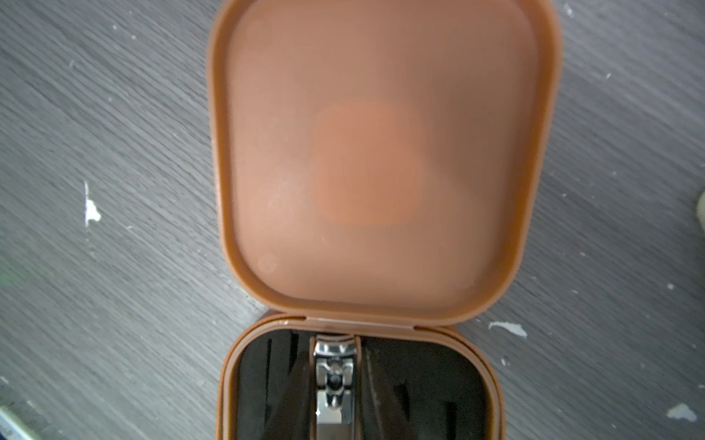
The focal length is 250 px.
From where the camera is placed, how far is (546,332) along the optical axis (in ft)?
0.344

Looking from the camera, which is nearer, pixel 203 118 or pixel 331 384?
pixel 331 384

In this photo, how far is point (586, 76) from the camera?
101 millimetres

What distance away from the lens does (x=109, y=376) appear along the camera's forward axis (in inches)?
4.82

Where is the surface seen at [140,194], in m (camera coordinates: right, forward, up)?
(-0.098, 0.118, 0.012)

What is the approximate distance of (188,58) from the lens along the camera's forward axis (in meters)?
0.114

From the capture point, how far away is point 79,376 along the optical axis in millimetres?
124

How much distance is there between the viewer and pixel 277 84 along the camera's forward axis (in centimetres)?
9.1

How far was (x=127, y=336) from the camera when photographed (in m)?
0.121

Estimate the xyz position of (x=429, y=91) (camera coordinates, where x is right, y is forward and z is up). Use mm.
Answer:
(31, 89, 43)

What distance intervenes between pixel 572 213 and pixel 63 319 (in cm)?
24.3

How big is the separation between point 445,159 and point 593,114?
0.225 feet

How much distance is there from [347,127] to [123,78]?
115 mm

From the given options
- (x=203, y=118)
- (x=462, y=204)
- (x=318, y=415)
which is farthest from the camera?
(x=203, y=118)

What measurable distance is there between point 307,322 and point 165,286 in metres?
0.076

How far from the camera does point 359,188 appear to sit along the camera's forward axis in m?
0.090

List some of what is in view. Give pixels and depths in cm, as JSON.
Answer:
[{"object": "metal nail clipper", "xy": [335, 366], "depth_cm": 7.8}]

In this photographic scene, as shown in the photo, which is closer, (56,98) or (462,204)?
(462,204)
